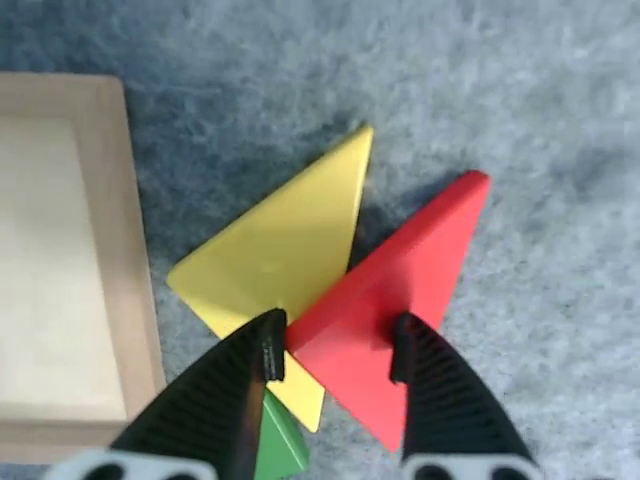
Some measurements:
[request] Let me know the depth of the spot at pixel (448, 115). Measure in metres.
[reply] 0.114 metres
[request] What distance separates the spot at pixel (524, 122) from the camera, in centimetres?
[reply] 11.4 centimetres
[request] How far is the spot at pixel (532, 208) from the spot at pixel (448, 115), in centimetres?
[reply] 3.5 centimetres
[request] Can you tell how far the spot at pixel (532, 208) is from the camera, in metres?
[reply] 0.123 metres
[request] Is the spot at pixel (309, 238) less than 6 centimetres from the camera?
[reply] no
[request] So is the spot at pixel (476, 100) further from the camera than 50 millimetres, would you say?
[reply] yes
